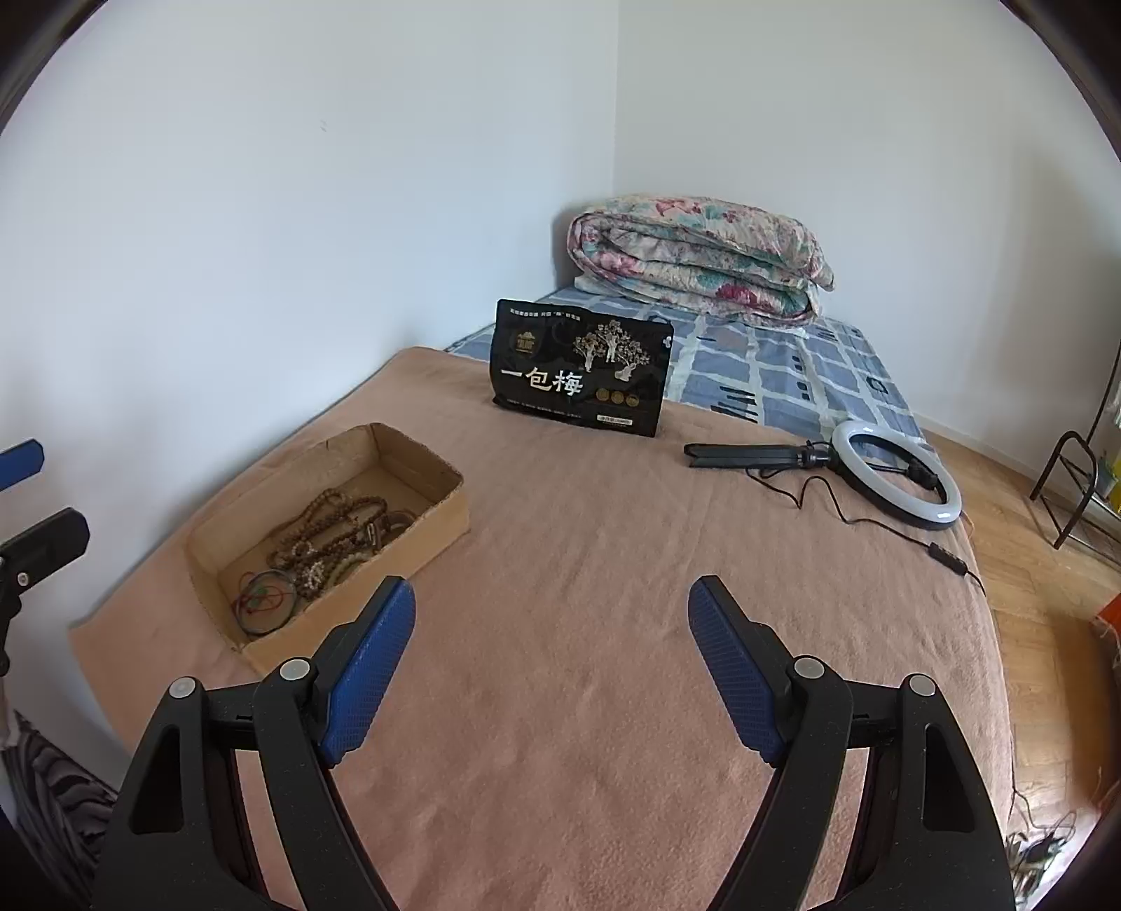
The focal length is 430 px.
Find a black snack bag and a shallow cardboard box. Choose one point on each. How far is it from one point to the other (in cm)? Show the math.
Black snack bag: at (574, 365), depth ≈ 55.0 cm
Shallow cardboard box: at (368, 460), depth ≈ 47.5 cm
Offset in the image plane ≈ 27.4 cm
Depth offset = 55.0 − 47.5 = 7.5 cm
Distance = √(offset in the image plane² + depth offset²) = √(27.4² + 7.5²) = 28.4 cm
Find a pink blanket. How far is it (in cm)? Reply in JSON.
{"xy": [551, 754], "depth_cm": 25.0}
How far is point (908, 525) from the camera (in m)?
0.423
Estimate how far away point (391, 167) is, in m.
0.545
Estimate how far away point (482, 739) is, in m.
0.258
